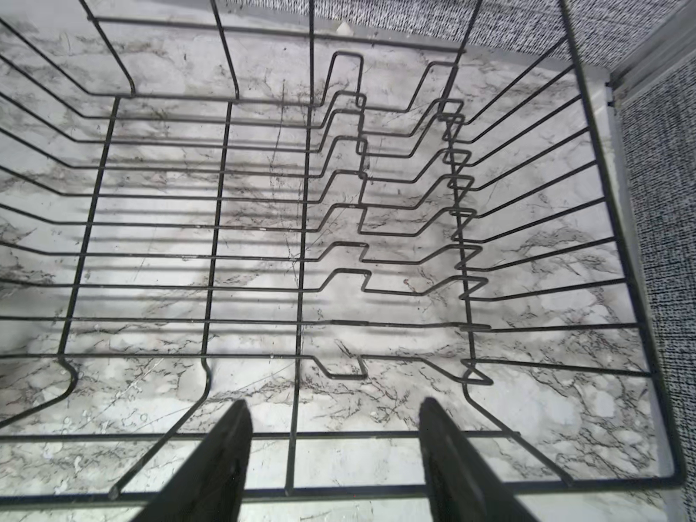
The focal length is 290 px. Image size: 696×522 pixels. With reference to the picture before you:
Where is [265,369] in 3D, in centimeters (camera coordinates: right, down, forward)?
(-7.3, 8.8, 25.4)

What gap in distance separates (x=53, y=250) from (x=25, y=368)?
3.76 inches

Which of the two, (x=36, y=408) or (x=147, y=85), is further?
(x=147, y=85)

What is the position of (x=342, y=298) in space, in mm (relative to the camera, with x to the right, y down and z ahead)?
(-6, 33, 276)

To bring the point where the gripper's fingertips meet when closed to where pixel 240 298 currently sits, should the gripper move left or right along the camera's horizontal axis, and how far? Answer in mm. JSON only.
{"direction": "left", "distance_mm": 93}

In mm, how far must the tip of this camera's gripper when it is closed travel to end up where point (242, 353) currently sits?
183

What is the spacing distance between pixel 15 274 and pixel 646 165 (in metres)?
0.70

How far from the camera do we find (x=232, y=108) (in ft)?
1.00

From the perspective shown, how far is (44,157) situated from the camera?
0.885 feet

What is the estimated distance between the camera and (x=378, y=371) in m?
0.27

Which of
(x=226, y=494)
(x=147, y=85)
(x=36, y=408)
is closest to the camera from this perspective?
(x=226, y=494)

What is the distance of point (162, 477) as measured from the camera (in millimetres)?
228

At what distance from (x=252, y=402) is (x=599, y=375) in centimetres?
32.1

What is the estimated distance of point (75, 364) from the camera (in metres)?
0.24

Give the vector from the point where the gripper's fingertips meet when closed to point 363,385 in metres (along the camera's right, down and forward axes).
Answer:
(0.019, 0.055, 0.166)

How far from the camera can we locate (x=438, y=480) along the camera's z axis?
83mm

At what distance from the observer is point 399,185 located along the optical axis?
1.012 feet

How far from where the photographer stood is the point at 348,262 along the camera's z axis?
0.930 ft

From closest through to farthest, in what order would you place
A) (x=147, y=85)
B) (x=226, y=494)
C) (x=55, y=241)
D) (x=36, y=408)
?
1. (x=226, y=494)
2. (x=36, y=408)
3. (x=55, y=241)
4. (x=147, y=85)

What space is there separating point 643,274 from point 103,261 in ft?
1.97

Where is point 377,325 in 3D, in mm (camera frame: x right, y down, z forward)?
(26, 56, 274)

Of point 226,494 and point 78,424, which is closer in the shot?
point 226,494

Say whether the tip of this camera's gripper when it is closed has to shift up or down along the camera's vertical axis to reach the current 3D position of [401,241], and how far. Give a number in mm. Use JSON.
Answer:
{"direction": "up", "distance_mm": 66}

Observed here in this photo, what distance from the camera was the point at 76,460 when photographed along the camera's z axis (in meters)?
0.22

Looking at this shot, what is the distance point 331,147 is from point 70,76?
291 mm

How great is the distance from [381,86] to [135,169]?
277 mm

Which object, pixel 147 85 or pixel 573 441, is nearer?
pixel 573 441
